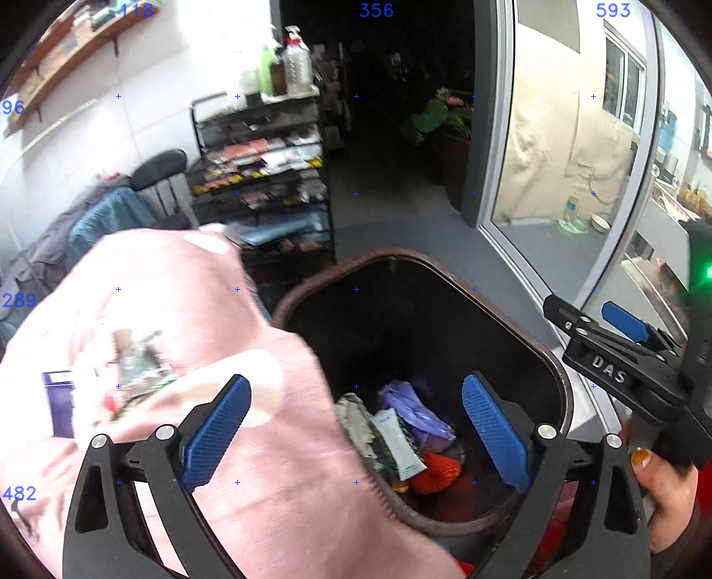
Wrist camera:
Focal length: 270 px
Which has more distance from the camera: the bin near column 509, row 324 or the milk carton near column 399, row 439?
The milk carton.
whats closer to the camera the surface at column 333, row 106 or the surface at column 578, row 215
The surface at column 578, row 215.
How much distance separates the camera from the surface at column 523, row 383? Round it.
10 inches.
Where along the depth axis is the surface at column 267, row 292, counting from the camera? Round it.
30 inches.
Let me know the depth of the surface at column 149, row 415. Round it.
5 inches.
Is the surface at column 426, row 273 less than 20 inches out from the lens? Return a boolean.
True
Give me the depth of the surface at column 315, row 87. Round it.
21 inches.
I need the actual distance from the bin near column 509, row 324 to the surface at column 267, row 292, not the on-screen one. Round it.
26 inches.
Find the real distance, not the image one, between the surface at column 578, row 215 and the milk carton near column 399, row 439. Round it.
83 inches.
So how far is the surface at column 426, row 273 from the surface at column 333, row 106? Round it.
119 inches.
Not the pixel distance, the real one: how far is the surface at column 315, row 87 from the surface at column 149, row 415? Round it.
29 inches.
